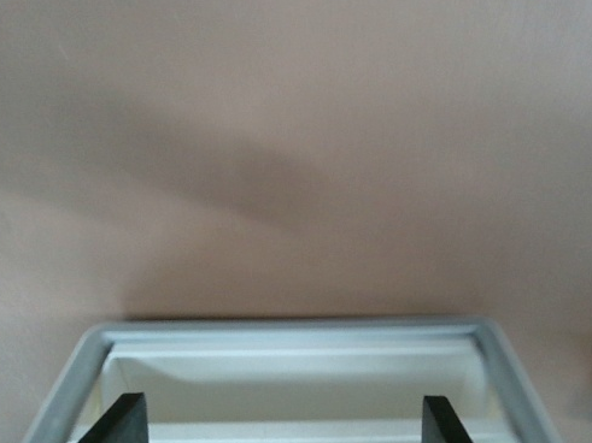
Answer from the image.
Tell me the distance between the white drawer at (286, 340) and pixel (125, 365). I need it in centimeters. 11.1
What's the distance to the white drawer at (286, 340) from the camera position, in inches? 12.4
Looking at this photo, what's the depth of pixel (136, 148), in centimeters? 27.6
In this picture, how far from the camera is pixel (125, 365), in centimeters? 31.8
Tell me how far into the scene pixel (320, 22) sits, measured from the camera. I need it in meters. 0.238
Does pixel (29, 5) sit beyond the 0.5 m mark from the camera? No
